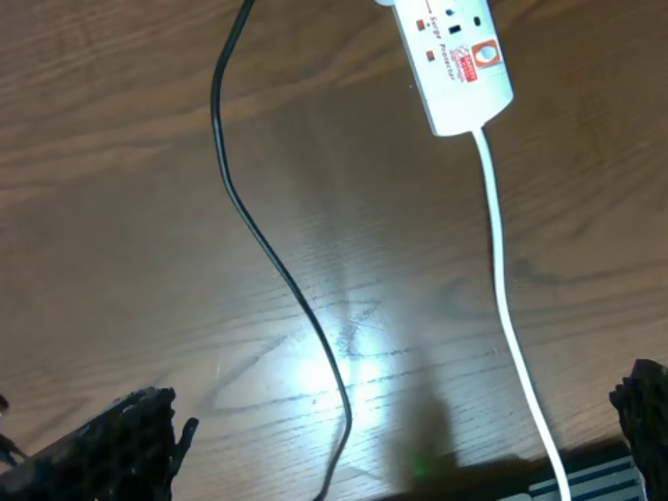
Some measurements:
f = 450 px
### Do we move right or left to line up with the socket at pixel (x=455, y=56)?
Right.

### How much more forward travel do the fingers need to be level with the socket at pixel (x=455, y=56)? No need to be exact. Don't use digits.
Two hundred eighty-five millimetres.

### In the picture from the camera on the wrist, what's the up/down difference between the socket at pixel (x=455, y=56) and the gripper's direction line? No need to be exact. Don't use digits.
Sixty-two millimetres up.

